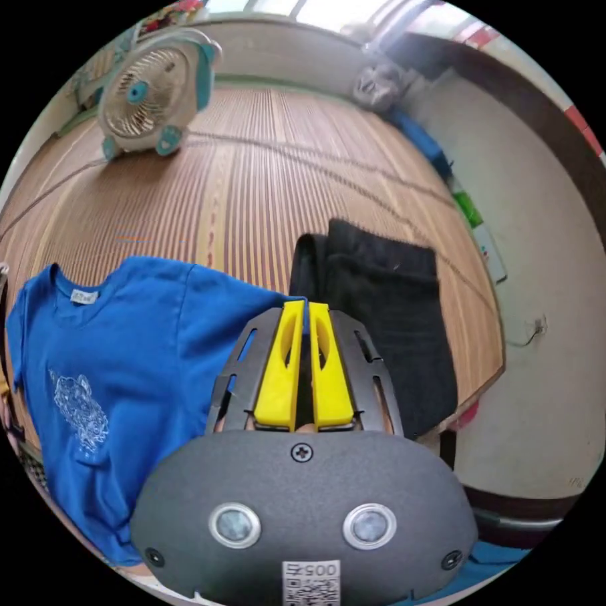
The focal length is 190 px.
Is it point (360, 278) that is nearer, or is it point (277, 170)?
point (360, 278)

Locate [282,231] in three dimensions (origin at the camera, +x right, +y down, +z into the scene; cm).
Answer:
(-3.5, -12.3, 30.6)

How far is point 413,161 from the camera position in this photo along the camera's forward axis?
2.151ft

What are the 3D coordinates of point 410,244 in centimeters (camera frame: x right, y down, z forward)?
(20.4, -11.4, 31.1)

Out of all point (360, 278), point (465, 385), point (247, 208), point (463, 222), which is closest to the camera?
point (360, 278)

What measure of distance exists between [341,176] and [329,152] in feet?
0.405

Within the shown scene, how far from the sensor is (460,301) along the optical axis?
16.68 inches

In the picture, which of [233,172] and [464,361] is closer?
[233,172]

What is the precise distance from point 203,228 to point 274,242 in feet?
0.402

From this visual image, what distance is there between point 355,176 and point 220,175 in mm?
347

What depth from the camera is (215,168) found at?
1.023 ft

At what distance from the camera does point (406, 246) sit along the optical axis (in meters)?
0.307

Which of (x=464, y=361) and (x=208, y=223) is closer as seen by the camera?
(x=208, y=223)

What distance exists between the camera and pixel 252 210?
30.3 centimetres

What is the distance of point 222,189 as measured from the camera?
0.987 ft

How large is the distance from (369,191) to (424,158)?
0.794 meters

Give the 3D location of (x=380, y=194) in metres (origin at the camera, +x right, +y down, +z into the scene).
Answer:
(0.213, -0.305, 0.443)

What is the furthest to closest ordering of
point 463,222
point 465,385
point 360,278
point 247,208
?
1. point 463,222
2. point 465,385
3. point 247,208
4. point 360,278

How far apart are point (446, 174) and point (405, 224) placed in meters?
0.858

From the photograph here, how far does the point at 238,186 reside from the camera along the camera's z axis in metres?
0.312

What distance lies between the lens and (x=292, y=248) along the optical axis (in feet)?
0.988

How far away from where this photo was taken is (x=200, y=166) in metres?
0.304

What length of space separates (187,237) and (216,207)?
0.252 feet
